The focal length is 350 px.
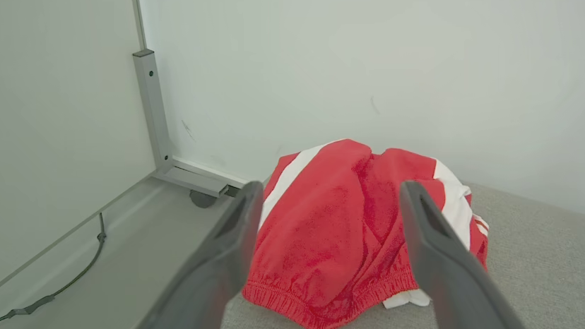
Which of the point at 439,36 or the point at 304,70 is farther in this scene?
the point at 304,70

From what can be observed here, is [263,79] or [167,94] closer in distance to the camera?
[263,79]

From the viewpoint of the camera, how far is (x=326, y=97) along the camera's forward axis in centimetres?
65.2

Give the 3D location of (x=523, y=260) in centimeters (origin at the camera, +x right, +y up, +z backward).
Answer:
(23.3, -9.8, -33.1)

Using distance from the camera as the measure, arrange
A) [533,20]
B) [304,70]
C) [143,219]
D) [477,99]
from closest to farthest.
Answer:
[533,20], [477,99], [304,70], [143,219]

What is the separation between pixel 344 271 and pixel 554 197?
52.0cm

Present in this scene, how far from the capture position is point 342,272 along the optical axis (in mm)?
263

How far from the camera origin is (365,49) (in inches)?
22.63

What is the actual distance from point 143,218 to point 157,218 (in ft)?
0.095

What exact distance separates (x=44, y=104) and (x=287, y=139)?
1.362 ft

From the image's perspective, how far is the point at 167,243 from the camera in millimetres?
713

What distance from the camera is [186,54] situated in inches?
28.67

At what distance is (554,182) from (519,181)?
54 mm

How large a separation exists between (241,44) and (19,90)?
13.75 inches

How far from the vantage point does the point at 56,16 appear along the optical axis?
0.540 metres

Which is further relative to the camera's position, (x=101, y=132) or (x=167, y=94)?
(x=167, y=94)

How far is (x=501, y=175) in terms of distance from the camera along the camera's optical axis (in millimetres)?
587

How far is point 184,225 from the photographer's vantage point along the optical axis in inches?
29.59

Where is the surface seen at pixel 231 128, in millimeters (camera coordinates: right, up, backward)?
(-135, 80, -785)

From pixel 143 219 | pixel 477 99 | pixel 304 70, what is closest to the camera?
pixel 477 99

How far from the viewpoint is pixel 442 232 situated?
3.29 inches

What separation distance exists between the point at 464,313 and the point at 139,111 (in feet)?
2.578

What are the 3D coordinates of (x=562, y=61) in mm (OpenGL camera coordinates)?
(394, 152, -464)
